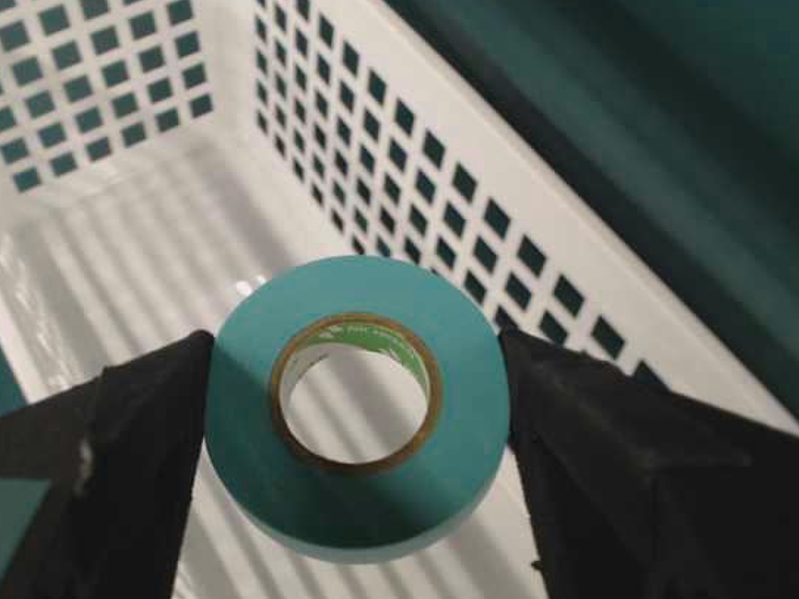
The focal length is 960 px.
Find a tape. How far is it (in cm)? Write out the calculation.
Pixel: (377, 511)
Opposite edges: (206, 409), (508, 409)
Apparent size = 508 - 206 = 302 px
Physical size: about 4.4 cm
Depth = focal length * physical size / apparent size = 960 * 4.4 / 302 = 14.0 cm
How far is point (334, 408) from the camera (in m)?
0.34
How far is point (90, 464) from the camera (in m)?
0.09
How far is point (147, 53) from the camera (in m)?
0.44
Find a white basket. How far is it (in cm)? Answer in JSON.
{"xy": [321, 137], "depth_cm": 37.3}
